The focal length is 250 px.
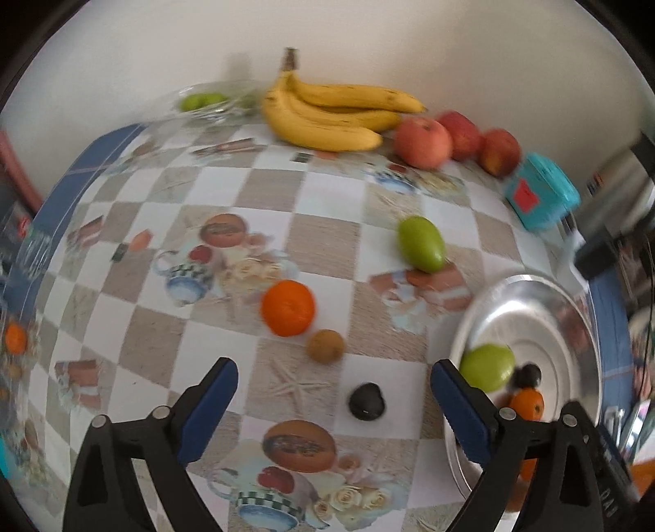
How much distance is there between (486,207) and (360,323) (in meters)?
0.234

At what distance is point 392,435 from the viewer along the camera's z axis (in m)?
0.162

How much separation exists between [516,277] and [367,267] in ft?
0.475

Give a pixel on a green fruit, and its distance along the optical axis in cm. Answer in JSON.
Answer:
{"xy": [421, 244], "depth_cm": 19.9}

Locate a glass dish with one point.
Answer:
(213, 102)

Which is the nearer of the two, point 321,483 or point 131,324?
point 321,483

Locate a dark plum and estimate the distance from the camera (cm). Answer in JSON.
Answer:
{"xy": [366, 401], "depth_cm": 15.5}

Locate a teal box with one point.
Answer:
(540, 190)

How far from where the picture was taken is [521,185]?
0.806 ft

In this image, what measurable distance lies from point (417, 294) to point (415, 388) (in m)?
0.081

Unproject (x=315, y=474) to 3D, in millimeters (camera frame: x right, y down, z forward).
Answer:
(-12, 135, 145)

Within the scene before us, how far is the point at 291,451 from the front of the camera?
15.2 centimetres

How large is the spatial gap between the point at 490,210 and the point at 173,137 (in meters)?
0.506

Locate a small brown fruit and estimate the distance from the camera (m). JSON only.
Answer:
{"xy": [325, 346], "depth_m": 0.169}

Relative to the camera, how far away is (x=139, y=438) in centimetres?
4.8

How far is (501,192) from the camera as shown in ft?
0.959

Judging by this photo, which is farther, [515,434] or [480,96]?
[480,96]

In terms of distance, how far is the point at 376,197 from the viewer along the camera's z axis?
0.255 m

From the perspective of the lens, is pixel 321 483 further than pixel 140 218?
No

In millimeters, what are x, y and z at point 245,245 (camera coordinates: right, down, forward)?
(-80, -40, 222)

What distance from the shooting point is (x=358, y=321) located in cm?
19.9

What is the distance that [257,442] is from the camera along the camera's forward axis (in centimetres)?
15.3
